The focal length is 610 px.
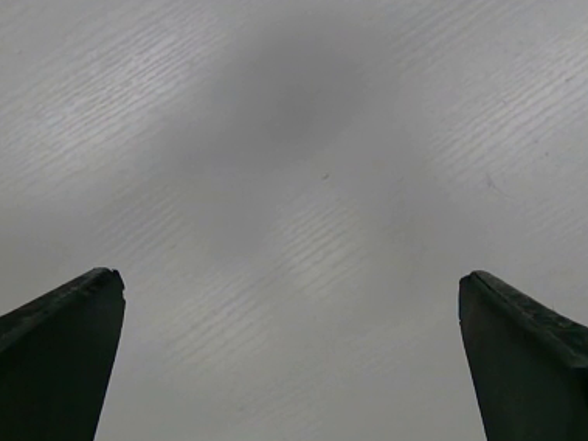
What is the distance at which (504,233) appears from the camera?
30.0 cm

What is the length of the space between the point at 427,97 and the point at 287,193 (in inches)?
3.11

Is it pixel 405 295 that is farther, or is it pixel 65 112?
pixel 405 295

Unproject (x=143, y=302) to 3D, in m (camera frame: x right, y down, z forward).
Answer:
(-0.071, 0.038, 0.289)

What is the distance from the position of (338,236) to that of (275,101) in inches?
2.78

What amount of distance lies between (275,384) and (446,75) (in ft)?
0.56

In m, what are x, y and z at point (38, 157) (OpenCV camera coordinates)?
(-0.112, -0.028, 0.269)

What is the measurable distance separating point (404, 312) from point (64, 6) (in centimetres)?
21.0

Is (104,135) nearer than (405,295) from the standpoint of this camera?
Yes

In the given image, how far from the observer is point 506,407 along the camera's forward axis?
11.5 centimetres

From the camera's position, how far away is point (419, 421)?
321mm

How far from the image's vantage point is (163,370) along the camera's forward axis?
299 mm

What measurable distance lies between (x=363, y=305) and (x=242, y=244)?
0.222ft

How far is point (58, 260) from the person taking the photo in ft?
0.92

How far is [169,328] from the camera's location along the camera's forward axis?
29.4cm

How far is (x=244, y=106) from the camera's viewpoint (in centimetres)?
27.3

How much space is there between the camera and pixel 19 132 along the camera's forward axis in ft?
0.87

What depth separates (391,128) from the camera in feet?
0.92

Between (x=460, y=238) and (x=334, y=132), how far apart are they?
0.08m

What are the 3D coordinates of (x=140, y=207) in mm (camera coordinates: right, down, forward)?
(-70, -6, 279)

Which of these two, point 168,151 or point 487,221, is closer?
point 168,151
